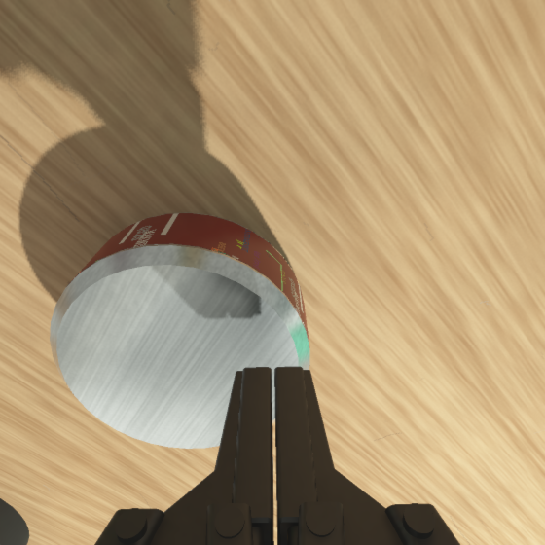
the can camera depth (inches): 4.6
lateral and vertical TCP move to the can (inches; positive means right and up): -1.1, 0.2
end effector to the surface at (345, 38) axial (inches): 2.3
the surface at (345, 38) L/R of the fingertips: right
